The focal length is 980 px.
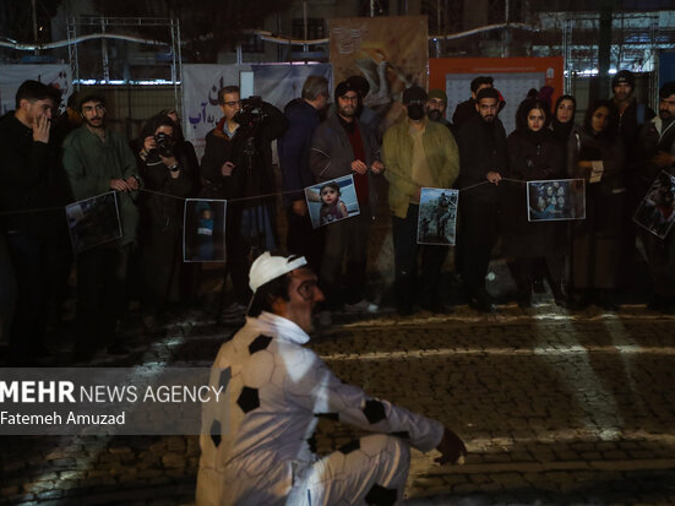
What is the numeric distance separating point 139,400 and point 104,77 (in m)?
15.3

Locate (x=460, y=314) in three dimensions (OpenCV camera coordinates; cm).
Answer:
(123, 62, 982)

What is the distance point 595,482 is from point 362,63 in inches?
576

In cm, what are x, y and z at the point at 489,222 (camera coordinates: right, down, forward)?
(154, -31, 993)

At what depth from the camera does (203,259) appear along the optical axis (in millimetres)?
9384

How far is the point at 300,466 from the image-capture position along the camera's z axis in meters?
4.04

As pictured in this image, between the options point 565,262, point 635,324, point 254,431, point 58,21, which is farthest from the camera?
point 58,21

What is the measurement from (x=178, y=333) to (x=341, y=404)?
5.48 metres

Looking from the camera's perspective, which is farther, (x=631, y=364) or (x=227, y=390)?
(x=631, y=364)

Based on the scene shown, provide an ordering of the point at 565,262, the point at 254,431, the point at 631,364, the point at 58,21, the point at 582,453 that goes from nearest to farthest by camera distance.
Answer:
the point at 254,431, the point at 582,453, the point at 631,364, the point at 565,262, the point at 58,21

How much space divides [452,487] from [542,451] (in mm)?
792

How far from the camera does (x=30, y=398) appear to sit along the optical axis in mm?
7505

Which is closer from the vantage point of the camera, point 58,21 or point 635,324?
point 635,324

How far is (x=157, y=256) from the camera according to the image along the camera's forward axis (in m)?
9.84

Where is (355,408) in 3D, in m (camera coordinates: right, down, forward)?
(0.08, 0.64, 4.03)

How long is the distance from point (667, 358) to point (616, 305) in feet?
6.82

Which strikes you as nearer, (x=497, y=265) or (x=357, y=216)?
(x=357, y=216)

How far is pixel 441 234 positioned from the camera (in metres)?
9.68

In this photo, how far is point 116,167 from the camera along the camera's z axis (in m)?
8.56

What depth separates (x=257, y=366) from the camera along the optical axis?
3.99m

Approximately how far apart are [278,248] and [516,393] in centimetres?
379

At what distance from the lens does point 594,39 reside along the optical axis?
25.3 meters

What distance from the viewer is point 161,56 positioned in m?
42.4
